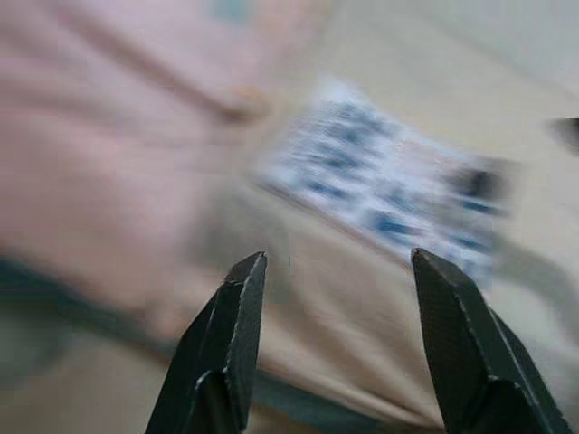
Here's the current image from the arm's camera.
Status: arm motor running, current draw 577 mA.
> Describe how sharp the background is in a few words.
Very blurry
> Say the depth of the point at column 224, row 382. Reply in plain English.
From where the picture was taken, the point at column 224, row 382 is about 2.8 in away.
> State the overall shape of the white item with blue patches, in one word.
Rectangular
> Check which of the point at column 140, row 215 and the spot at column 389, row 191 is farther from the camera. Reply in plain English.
Comparing the point at column 140, row 215 with the spot at column 389, row 191, the object at greater depth is the spot at column 389, row 191.
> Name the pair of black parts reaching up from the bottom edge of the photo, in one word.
Gripper
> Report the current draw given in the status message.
577 mA
